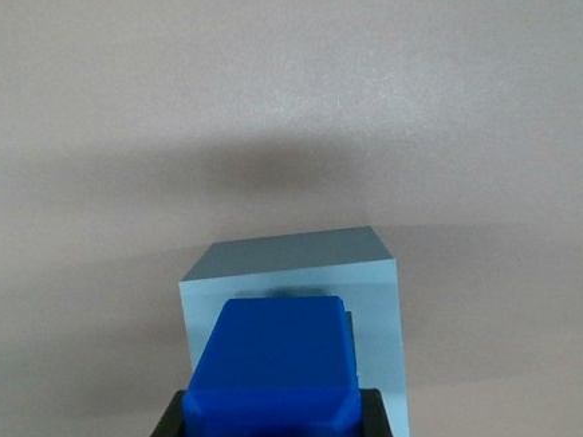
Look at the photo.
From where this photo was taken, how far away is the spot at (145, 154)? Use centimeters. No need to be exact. Its depth is about 29 centimeters.
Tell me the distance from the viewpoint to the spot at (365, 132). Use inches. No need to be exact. About 11 inches from the camera.
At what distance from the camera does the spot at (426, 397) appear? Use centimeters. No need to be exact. 30 centimeters.
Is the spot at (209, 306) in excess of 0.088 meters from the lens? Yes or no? yes
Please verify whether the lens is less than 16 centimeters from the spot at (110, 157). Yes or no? no
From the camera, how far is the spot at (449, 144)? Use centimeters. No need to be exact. That's 28 centimeters.
